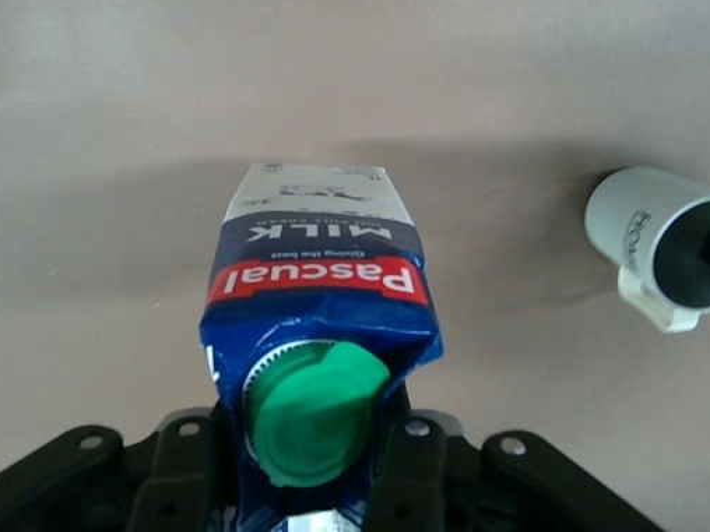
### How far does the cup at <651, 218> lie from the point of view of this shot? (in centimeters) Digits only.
35.5

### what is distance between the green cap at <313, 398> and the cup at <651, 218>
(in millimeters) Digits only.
314

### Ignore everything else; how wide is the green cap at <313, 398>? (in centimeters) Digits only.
2.8

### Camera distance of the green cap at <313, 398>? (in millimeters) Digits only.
119

